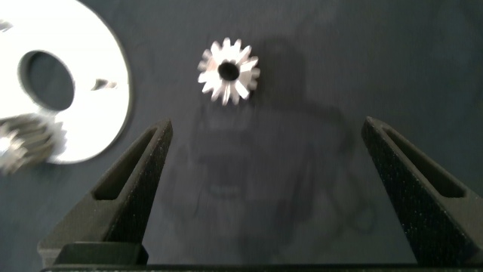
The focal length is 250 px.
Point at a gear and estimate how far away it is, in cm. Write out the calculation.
Location: (229, 75)
Edges: (199, 64), (255, 78)
Apparent size = sqrt((255 - 199)^2 + (78 - 64)^2) = 58 px
True size ≈ 4.1 cm
Distance = focal length * true size / apparent size = 250 * 4.1 / 58 = 17.7 cm
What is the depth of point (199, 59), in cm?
19.0
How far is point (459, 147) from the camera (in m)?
0.192
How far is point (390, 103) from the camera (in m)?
0.187
